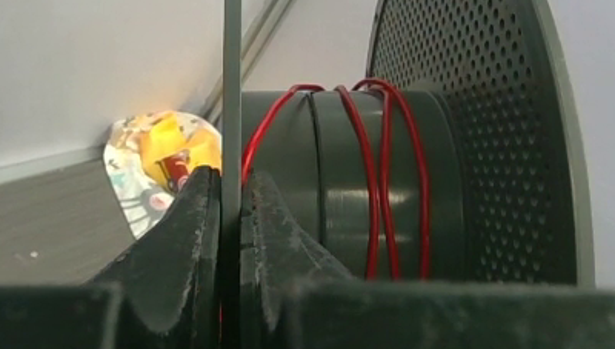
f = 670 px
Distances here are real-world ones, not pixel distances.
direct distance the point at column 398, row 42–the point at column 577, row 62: 25.8 inches
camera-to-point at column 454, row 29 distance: 7.0 inches
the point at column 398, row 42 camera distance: 8.5 inches
